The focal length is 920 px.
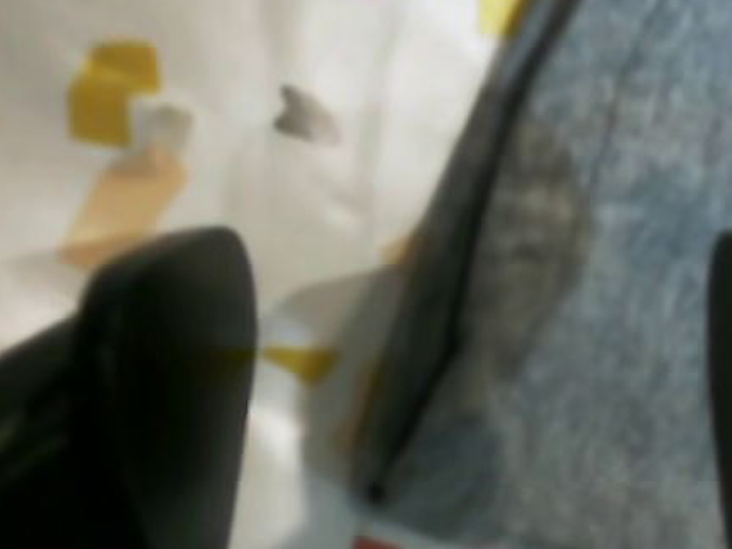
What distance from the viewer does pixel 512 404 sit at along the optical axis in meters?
0.13

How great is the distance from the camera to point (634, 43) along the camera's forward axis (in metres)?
0.14

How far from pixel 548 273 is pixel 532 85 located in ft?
0.09

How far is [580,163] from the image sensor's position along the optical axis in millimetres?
136

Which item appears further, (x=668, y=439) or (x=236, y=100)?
(x=668, y=439)

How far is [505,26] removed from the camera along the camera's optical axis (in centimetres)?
13.0

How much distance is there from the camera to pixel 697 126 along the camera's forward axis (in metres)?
0.14

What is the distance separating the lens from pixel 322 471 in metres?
0.12

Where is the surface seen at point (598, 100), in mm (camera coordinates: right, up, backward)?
(35, 26, -137)

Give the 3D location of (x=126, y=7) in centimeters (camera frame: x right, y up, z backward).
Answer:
(-2.7, 3.0, -11.3)

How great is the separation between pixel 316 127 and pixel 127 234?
2.7 centimetres

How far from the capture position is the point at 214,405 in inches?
3.70

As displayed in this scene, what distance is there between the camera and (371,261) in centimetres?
12.5

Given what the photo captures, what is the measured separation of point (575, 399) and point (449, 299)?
0.03 m

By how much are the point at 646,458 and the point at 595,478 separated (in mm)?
11

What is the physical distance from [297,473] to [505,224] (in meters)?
0.05

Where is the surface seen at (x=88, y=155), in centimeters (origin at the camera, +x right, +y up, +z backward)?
(-3.1, 1.3, -11.1)

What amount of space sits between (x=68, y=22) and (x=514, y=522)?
8.6 cm

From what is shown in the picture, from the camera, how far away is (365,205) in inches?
4.91
